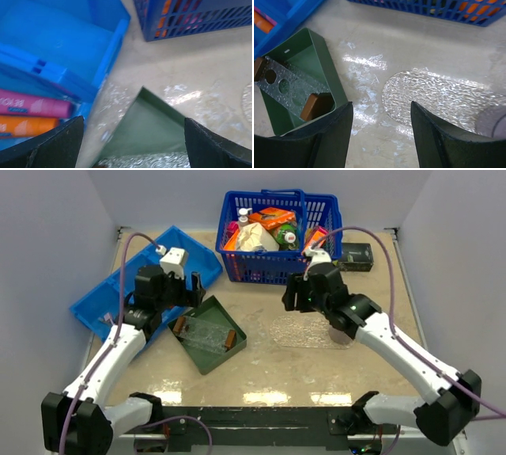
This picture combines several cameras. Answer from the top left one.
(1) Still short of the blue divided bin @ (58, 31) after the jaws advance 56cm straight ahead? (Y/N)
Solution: N
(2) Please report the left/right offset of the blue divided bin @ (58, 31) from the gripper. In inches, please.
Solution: About 5.9in left, I think.
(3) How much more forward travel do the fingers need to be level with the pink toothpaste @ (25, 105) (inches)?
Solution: Roughly 3.7in ahead of the tips.
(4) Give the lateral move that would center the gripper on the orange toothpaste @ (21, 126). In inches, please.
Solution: Roughly 6.8in left.
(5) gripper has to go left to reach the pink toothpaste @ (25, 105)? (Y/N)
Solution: Y
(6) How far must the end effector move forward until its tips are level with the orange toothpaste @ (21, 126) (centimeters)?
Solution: I'd say 6.4cm.
